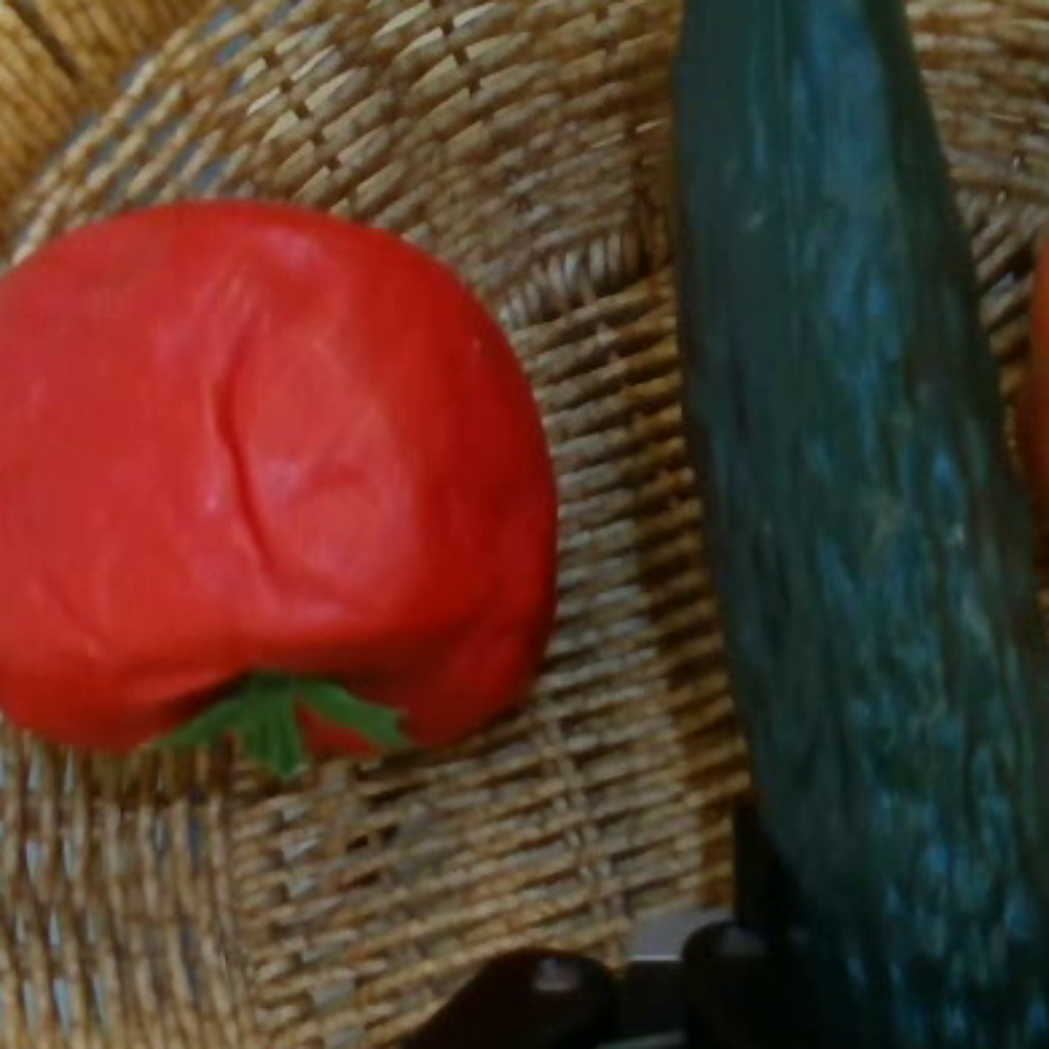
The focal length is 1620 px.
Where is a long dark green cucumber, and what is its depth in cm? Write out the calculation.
Location: (867, 535)
Opposite edges: (720, 584), (1030, 530)
Size in the image = sqrt((1030 - 720)^2 + (584 - 530)^2) = 315 px
Physical size ≈ 2.9 cm
Distance = focal length * physical size / size in the image = 1620 * 2.9 / 315 = 14.9 cm
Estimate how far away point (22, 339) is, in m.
0.187
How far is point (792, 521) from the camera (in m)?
0.150
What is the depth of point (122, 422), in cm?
18.2
